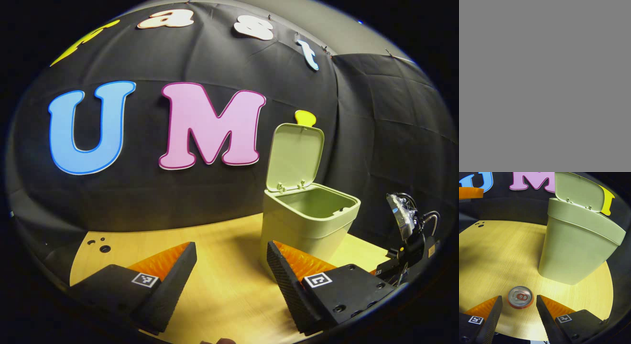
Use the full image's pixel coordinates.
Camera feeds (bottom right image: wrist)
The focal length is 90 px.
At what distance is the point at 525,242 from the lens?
43.6cm

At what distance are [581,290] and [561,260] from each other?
18.8cm

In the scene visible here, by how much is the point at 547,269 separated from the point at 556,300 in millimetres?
123

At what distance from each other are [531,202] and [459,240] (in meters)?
0.566

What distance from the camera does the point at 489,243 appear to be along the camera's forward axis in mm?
382

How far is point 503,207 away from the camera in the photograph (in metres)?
0.476

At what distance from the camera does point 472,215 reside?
50.3 cm

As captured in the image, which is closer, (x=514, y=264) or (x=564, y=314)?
(x=564, y=314)

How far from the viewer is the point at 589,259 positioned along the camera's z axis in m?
0.200

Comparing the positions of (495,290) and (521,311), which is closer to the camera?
(521,311)

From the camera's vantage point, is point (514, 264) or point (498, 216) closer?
point (514, 264)

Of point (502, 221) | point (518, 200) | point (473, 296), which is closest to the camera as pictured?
point (473, 296)

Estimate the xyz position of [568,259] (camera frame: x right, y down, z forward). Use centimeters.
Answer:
(6.2, 0.4, 21.7)

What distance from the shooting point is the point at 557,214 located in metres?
0.145

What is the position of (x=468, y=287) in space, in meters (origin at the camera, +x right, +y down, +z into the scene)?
(-0.259, 0.122, 0.197)

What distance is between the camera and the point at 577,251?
19.4cm

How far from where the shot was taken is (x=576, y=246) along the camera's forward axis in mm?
184

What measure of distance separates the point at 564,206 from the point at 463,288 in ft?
1.311

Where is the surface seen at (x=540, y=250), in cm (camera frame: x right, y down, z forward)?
(-2.0, -4.0, 41.4)

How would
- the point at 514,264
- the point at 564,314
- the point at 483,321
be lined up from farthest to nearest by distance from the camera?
the point at 514,264 > the point at 564,314 > the point at 483,321

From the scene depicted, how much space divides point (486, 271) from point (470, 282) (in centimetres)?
8.1

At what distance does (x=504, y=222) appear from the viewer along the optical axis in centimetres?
59.7

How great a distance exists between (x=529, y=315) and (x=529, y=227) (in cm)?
58.3
